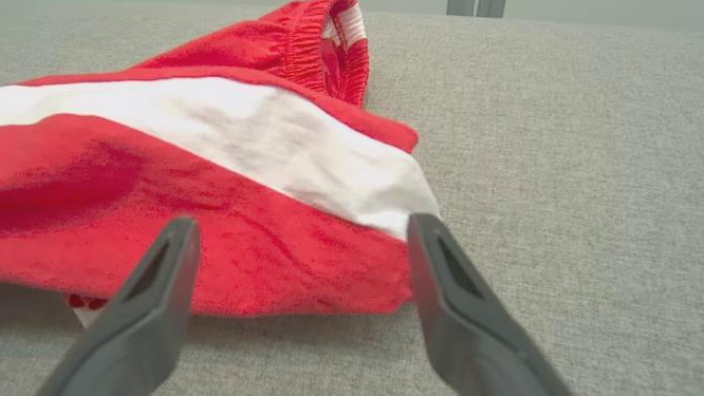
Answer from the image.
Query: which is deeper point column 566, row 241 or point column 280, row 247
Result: Point column 566, row 241.
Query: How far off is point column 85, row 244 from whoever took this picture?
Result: 179 mm.
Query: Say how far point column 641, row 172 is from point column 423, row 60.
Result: 147 mm.
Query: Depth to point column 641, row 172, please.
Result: 260 mm.
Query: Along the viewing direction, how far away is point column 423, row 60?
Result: 349 mm.
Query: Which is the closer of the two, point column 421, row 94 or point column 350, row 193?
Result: Point column 350, row 193.
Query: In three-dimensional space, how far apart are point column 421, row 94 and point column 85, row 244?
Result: 206 mm.
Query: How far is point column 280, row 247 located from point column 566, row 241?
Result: 123 mm.
